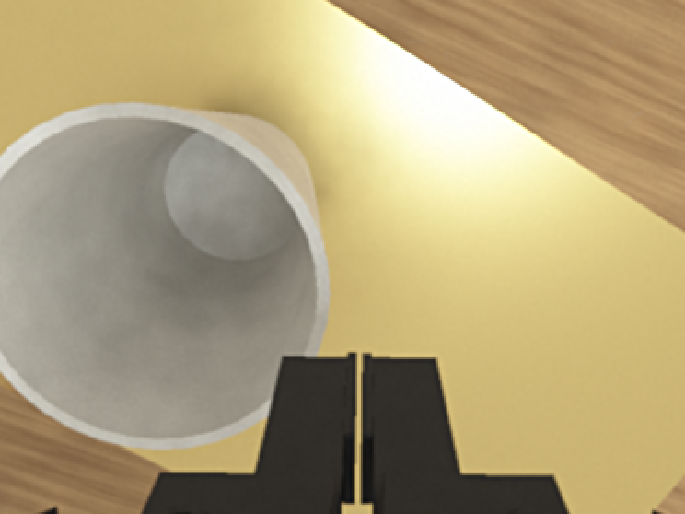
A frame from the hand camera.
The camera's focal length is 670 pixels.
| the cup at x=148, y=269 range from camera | 0.240 m |
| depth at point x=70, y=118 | 0.151 m |
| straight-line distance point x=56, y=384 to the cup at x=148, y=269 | 0.068 m |
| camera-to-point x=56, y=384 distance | 0.178 m |
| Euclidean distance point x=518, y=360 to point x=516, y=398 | 0.019 m |
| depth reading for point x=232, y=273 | 0.264 m |
